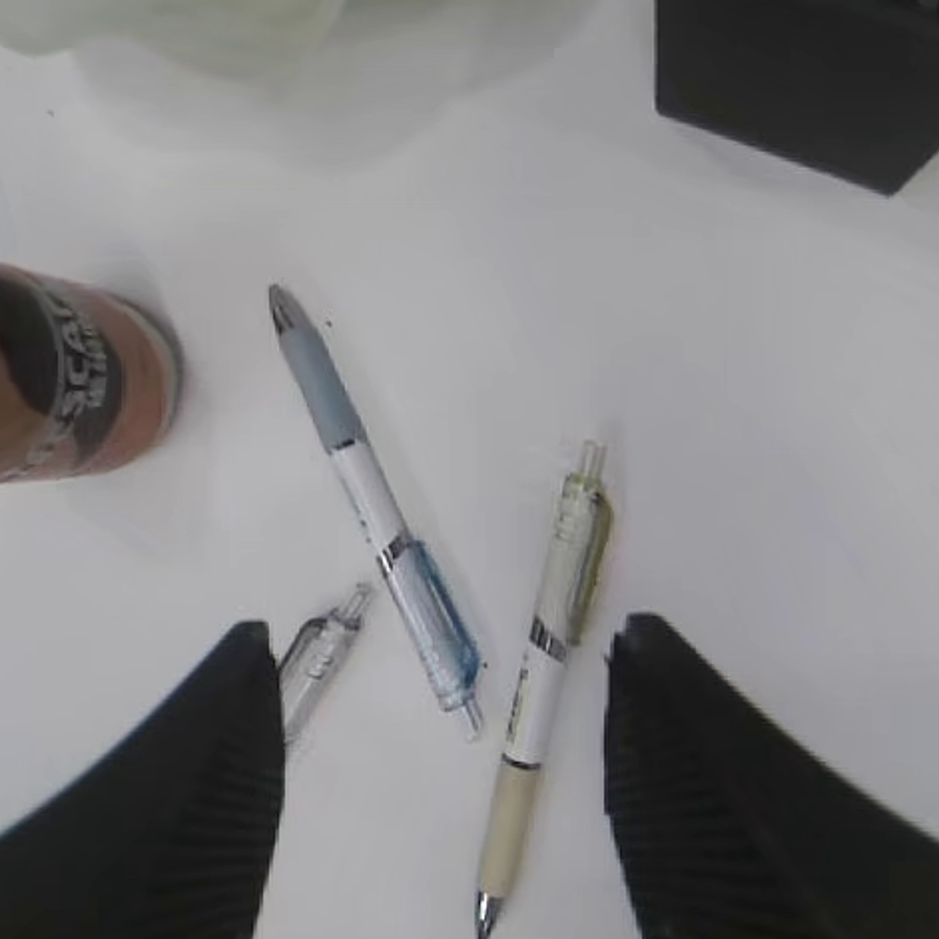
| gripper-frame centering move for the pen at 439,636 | 0.3 cm right and 9.9 cm down |
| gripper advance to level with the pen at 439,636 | 13.9 cm |
